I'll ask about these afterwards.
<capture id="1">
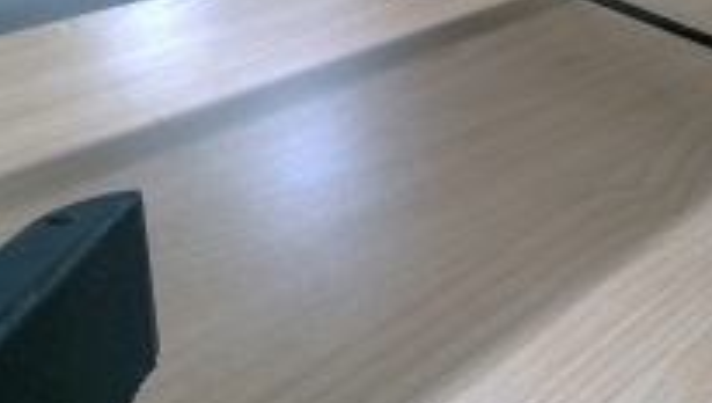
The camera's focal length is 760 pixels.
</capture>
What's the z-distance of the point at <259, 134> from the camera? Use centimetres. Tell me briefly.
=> Somewhere near 50.6 centimetres.
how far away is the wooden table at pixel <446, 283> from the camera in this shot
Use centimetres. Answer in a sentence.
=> The depth is 38.9 centimetres.
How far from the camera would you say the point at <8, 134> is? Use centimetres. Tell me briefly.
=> About 50.1 centimetres.
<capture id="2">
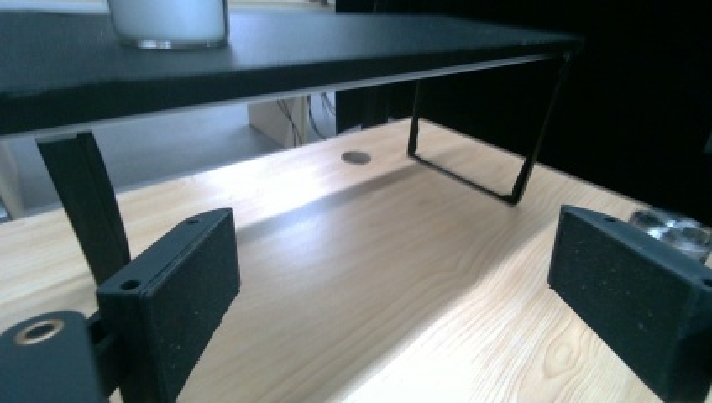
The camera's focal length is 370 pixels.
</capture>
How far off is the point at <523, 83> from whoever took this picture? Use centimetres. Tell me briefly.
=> Depth: 99.9 centimetres.
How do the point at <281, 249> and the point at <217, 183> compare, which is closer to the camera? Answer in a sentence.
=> The point at <281, 249> is nearer.
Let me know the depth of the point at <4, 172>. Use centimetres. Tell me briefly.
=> Depth: 150.7 centimetres.
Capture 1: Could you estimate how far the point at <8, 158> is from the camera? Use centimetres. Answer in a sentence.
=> The camera is 47.8 centimetres from the point at <8, 158>.
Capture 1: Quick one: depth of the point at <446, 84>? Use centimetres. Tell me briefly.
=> 57.1 centimetres, roughly.
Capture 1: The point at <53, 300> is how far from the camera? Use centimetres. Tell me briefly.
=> About 7.3 centimetres from the camera.
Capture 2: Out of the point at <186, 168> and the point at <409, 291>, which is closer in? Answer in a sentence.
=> The point at <409, 291> is closest.
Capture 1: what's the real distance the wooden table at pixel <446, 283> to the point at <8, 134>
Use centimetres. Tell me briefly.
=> Roughly 30.6 centimetres in a straight line.
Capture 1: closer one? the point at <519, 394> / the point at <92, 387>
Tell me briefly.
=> The point at <92, 387>, I think.
